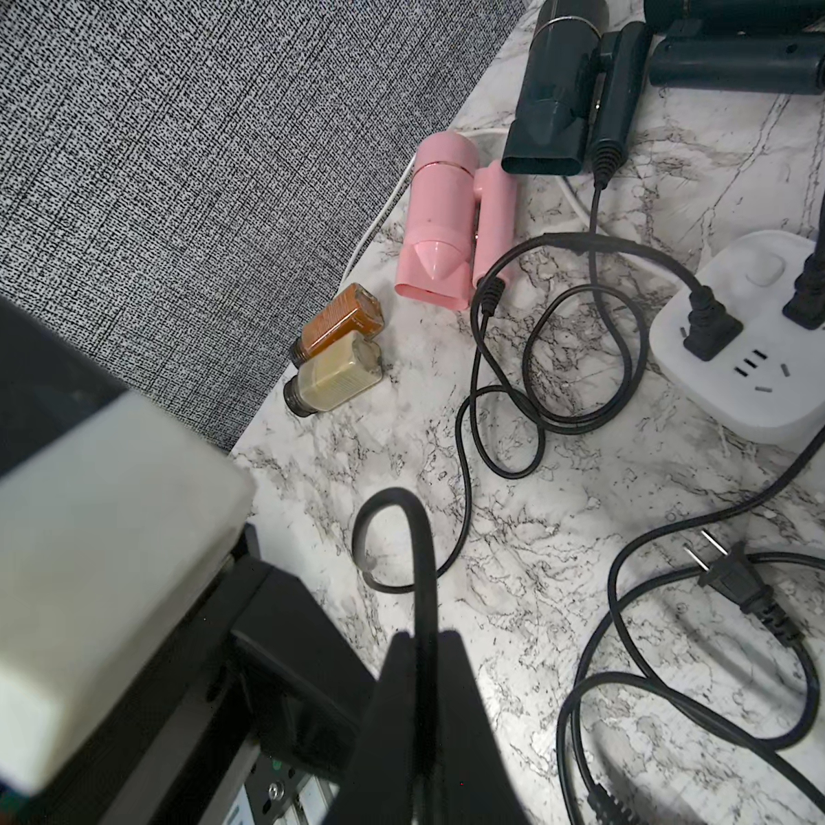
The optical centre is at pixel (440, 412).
Q1. hey, could you tell me where the white power strip is compared to the gripper's fingertips? i'd like x, y, z in centimeters, with the camera's axes being x right, y up, z forward.
A1. (18.9, 6.4, 15.1)

Q2. hey, could you tell me where the black plug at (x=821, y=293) is compared to the gripper's fingertips? i'd like x, y, z in centimeters, with the camera's axes being x right, y up, z forward.
A2. (19.4, 10.0, 13.4)

